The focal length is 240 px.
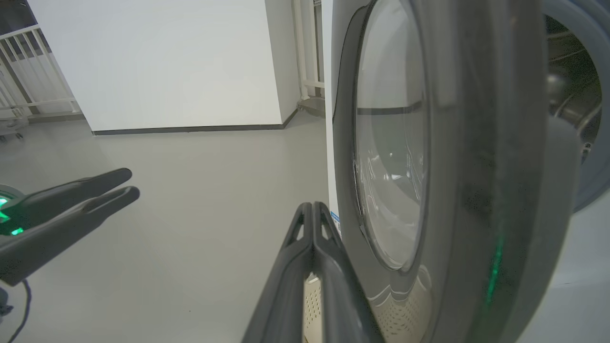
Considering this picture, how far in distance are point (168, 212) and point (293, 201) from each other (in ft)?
1.643

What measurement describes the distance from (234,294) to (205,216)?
0.371 meters

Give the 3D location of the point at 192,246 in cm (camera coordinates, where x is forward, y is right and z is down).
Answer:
(75.4, -36.2, 24.6)

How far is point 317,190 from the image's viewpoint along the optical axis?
965 mm

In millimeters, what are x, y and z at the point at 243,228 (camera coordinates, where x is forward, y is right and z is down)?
(804, -208, 200)

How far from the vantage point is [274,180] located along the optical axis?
1.065 m

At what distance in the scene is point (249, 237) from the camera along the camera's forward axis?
0.768 metres

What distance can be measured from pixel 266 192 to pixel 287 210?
16.1cm

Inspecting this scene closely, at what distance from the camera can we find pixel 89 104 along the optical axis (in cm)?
175.2

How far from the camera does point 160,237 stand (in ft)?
2.645

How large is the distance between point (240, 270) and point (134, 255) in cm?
37.7

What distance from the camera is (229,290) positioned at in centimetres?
61.2

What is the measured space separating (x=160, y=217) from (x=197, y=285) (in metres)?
0.394

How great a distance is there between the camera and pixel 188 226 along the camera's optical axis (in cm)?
84.1

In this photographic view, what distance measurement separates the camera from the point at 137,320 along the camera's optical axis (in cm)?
55.6

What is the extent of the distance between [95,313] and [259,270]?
43.4 centimetres

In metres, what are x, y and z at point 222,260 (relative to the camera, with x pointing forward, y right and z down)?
(0.698, -0.243, 0.269)

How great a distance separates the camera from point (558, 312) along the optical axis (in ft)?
0.842
